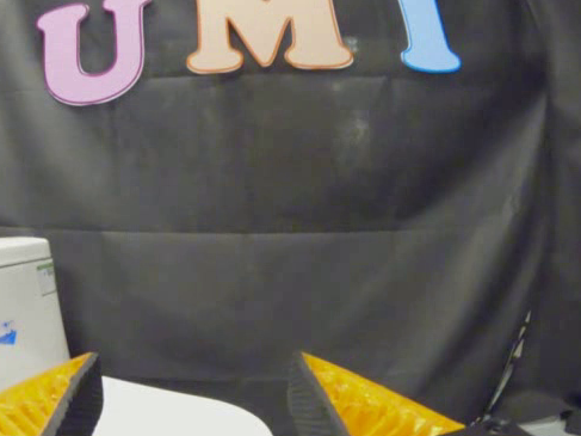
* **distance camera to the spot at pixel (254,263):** 29.4 inches
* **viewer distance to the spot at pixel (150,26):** 27.0 inches
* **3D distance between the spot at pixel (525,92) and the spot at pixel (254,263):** 30.1 inches
